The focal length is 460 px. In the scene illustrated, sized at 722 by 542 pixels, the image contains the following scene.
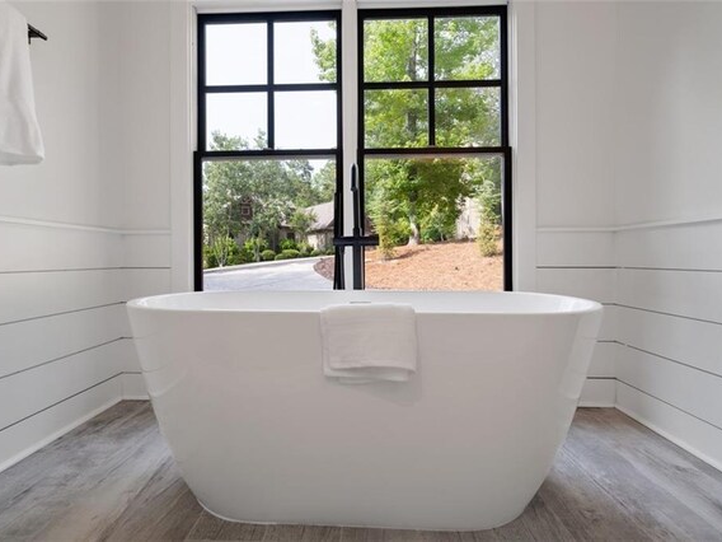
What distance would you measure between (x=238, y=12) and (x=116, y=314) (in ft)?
5.96

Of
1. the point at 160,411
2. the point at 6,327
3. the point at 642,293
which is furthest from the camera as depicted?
the point at 642,293

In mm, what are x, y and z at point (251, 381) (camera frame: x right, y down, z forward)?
(-294, 293, 1225)

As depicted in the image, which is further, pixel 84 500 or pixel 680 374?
pixel 680 374

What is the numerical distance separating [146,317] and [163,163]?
1474 mm

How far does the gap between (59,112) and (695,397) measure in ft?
9.86

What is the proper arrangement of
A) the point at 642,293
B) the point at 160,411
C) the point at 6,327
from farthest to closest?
the point at 642,293, the point at 6,327, the point at 160,411

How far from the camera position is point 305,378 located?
1.22m

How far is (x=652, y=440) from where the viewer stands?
78.0 inches

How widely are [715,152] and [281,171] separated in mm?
1978

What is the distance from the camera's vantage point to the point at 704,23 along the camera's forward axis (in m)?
1.86

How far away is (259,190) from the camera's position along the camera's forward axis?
2615 mm

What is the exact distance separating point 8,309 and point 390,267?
5.72 feet

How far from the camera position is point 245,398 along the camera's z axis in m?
1.24

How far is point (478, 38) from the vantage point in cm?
256

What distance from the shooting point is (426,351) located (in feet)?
3.89

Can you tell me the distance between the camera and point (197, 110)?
8.56 feet

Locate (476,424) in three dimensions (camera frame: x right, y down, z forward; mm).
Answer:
(301, 402, 1219)

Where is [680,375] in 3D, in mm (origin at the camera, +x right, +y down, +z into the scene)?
(1339, 440, 1968)

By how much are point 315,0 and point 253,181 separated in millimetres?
1027

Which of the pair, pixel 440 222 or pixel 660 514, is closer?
pixel 660 514

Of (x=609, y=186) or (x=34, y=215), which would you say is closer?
(x=34, y=215)

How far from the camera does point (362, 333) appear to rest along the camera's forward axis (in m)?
1.16
